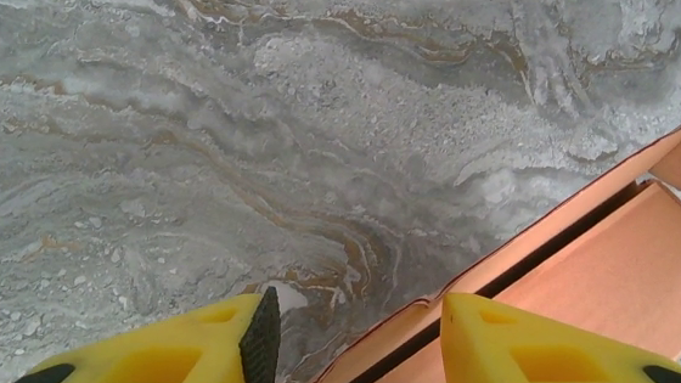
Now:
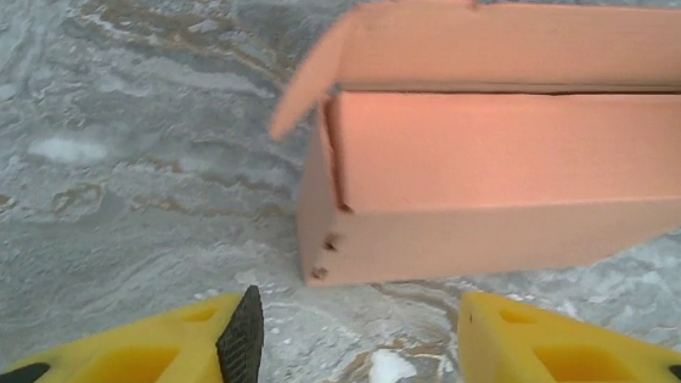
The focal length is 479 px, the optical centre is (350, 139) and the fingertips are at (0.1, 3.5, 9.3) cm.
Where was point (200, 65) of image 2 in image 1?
out of view
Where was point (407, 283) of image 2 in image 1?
[306, 216]
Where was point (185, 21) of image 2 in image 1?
out of view
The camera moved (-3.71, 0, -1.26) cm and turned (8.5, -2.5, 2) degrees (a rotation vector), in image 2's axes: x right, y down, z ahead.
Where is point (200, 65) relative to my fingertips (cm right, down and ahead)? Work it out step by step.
Match in image 1: out of view, so can't triangulate
Depth ≈ 26.0 cm
Right of the camera = (x - centre x) × depth / focal length = (200 - 350) × 26.0 / 479 = -8.1 cm
Down from the camera = (y - centre y) × depth / focal length = (65 - 139) × 26.0 / 479 = -4.0 cm
Offset = (right, down, depth) - fingertips = (-8.1, -4.0, 26.0) - (0.1, 3.5, 9.3) = (-8.2, -7.5, 16.7) cm
Would closing now pinch that exact spot? no
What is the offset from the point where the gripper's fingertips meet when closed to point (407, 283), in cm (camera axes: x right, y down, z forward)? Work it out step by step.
Match in image 1: (306, 216)
Lens distortion: small
Corrected for the turn = (306, 216) rotated by (-8.5, 2.5, -2) degrees = (330, 292)
Parallax in x = 330 - 407 = -77 px
Pixels from centre = 330 - 350 = -20 px
Depth = (focal length × move right - pixels from centre × move ahead) / parallax = (479 × (-3.71) - (-20) × (-1.26)) / (-77) = (-1777.09 - 25.2) / (-77) = -1802.29 / (-77) = 23.4 cm
Right of the camera = (x - centre x) × depth / focal length = (407 - 350) × 23.4 / 479 = 2.8 cm
Down from the camera = (y - centre y) × depth / focal length = (283 - 139) × 23.4 / 479 = 7.0 cm
Offset = (right, down, depth) - fingertips = (2.8, 7.0, 23.4) - (0.1, 3.5, 9.3) = (2.7, 3.5, 14.1) cm
Would closing now pinch that exact spot? no
